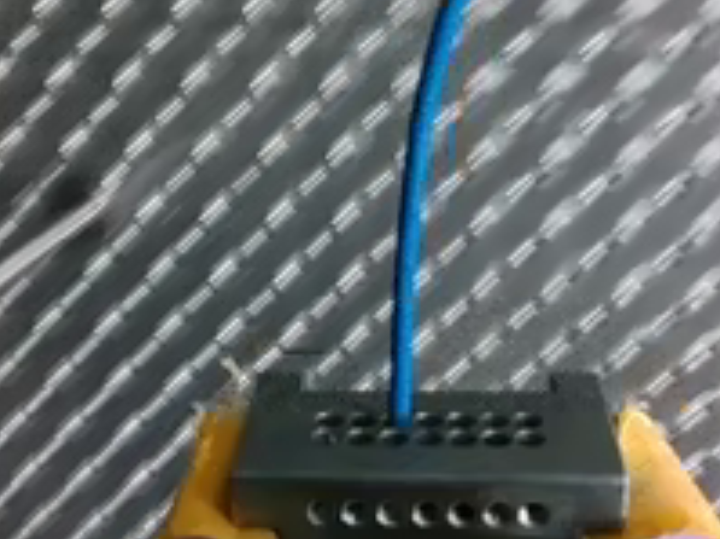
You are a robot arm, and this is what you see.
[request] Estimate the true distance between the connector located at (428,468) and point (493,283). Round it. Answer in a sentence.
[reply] The segment joining the connector located at (428,468) and point (493,283) has a length of 21 cm.
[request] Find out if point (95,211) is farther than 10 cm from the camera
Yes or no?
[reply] yes
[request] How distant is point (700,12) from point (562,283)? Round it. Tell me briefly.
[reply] Straight-line distance, point (562,283) to point (700,12): 8 cm.
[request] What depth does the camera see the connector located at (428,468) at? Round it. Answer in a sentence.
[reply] The connector located at (428,468) sits 11 cm from the camera.
